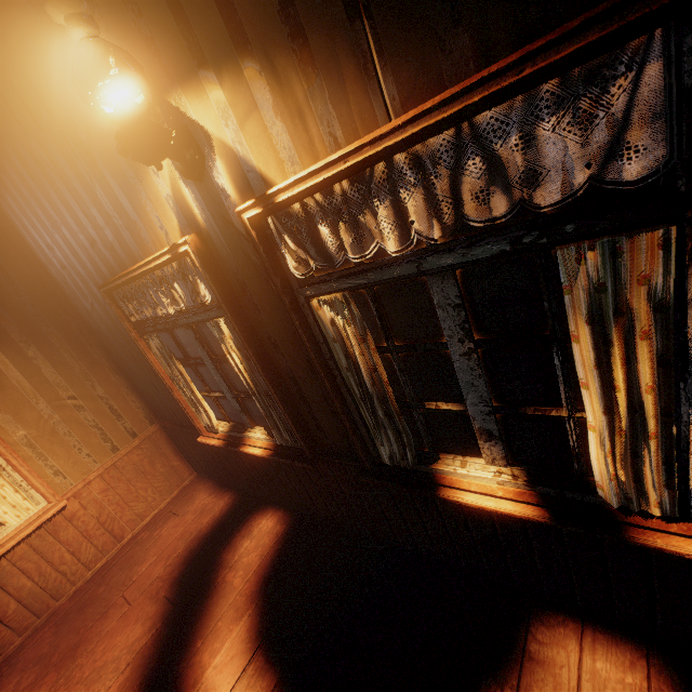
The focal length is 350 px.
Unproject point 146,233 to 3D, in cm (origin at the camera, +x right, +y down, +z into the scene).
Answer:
(-124, -70, 216)

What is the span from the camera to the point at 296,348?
1978 millimetres

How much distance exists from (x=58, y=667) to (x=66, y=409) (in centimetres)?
213

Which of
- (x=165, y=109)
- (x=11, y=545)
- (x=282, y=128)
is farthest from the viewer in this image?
(x=11, y=545)

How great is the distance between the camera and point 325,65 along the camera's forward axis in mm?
1101

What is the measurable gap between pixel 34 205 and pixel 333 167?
3040mm

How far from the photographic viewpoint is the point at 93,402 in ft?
12.1

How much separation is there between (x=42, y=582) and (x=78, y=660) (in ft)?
3.07

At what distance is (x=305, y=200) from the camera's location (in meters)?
1.34

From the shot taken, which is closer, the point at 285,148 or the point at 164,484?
the point at 285,148

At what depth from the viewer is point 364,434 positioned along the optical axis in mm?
1983

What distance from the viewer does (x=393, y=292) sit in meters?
11.3

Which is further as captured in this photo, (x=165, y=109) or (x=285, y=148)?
(x=165, y=109)

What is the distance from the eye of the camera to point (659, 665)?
1559 mm

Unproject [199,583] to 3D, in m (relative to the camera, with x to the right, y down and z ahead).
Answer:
(-1.25, 2.02, 2.94)

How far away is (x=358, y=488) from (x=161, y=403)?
102 inches

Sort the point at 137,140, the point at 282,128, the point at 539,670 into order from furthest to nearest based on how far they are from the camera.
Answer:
the point at 539,670
the point at 137,140
the point at 282,128

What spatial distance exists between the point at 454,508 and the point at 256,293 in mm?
1622

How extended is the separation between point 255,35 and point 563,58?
0.97 metres

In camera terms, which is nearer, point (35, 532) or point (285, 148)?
point (285, 148)

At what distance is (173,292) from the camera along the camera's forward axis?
2236 mm

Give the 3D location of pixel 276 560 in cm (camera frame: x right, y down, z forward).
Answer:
(-57, 176, 284)

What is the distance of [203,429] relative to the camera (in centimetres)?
335
